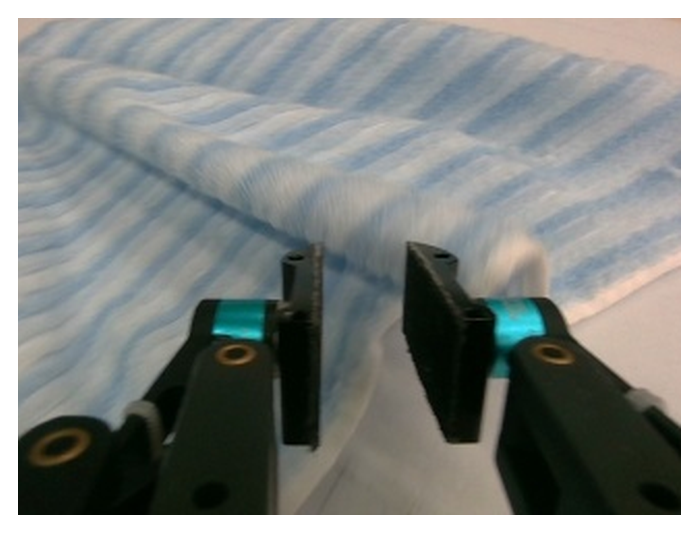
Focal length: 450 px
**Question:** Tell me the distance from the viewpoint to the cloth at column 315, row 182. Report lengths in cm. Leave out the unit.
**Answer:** 13

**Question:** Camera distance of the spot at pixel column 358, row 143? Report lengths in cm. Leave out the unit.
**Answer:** 17

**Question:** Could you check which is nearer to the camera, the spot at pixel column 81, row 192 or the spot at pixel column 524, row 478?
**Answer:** spot at pixel column 524, row 478

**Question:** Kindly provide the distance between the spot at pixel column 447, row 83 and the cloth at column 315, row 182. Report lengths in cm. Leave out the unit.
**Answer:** 9

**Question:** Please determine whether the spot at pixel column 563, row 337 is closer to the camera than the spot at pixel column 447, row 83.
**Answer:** yes

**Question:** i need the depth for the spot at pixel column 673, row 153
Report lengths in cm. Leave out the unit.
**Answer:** 17

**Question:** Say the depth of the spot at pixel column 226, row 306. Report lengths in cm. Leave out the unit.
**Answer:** 8

